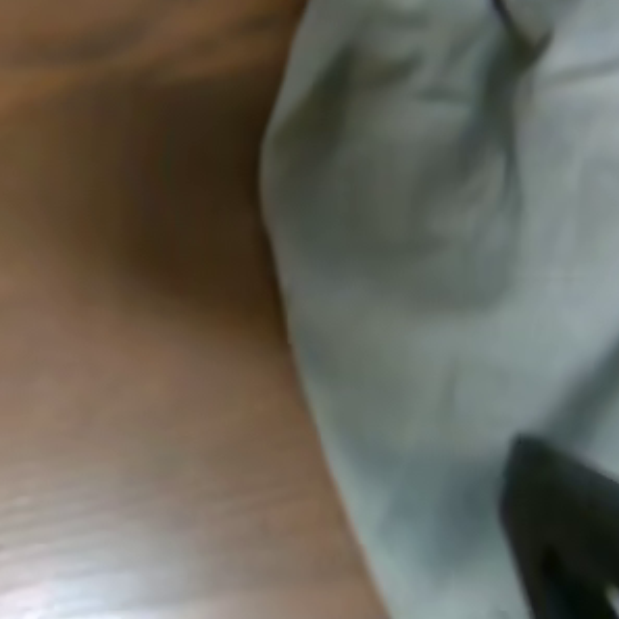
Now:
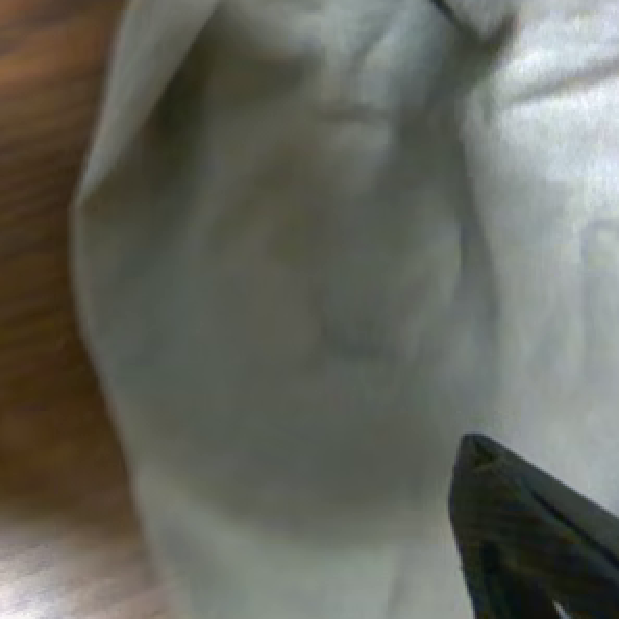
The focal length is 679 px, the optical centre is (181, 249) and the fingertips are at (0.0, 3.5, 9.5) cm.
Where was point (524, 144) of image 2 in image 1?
[550, 111]
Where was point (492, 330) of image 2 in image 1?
[518, 221]
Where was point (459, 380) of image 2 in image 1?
[494, 250]
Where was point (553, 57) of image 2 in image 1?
[576, 57]
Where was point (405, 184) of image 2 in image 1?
[474, 137]
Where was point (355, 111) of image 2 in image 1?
[446, 94]
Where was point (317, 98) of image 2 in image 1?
[420, 85]
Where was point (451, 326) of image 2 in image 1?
[493, 217]
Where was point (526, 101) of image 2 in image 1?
[554, 85]
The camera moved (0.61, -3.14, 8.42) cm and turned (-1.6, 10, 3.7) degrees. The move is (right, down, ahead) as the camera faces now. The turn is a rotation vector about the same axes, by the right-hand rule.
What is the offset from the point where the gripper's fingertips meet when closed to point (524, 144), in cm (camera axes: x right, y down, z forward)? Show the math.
Same point in image 1: (550, 111)
Lens distortion: small
With the camera's turn undone = (550, 111) rotated by (1.6, -10, -3.7) degrees = (401, 84)
Shift in x = 401 - 524 = -123 px
Pixels from centre = 401 - 181 = 220 px
Depth = (focal length * move right - pixels from centre * move ahead) / shift = (679 * 0.61 - 220 * 8.42) / (-123) = (414.19 - 1852.4) / (-123) = -1438.21 / (-123) = 11.7 cm
Right of the camera = (x - centre x) * depth / focal length = (524 - 181) * 11.7 / 679 = 5.9 cm
Down from the camera = (y - centre y) * depth / focal length = (144 - 249) * 11.7 / 679 = -1.8 cm
Offset = (right, down, depth) - fingertips = (5.9, -1.8, 11.7) - (0.0, 3.5, 9.5) = (5.9, -5.3, 2.2) cm
Would closing now pinch that exact spot? no
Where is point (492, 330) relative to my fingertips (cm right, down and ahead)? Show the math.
Same point in image 1: (518, 221)
Lens distortion: small
With the camera's turn undone = (518, 221) rotated by (1.6, -10, -3.7) degrees = (378, 188)
Shift in y = 188 - 330 = -142 px
Pixels from centre = 188 - 249 = -61 px
Depth = (focal length * move down - pixels from centre * move ahead) / shift = (679 * (-3.14) - (-61) * 8.42) / (-142) = (-2132.06 - (-513.62)) / (-142) = -1618.44 / (-142) = 11.4 cm
Right of the camera = (x - centre x) * depth / focal length = (492 - 181) * 11.4 / 679 = 5.2 cm
Down from the camera = (y - centre y) * depth / focal length = (330 - 249) * 11.4 / 679 = 1.4 cm
Offset = (right, down, depth) - fingertips = (5.2, 1.4, 11.4) - (0.0, 3.5, 9.5) = (5.2, -2.1, 1.9) cm
Would closing now pinch that exact spot? no
